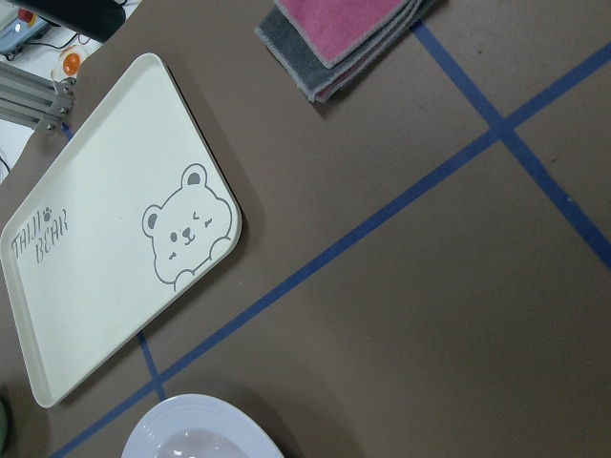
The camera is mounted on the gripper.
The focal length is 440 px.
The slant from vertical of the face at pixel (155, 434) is 75°.
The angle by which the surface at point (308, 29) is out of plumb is 84°.
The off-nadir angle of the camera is 32°.
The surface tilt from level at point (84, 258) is 1°.
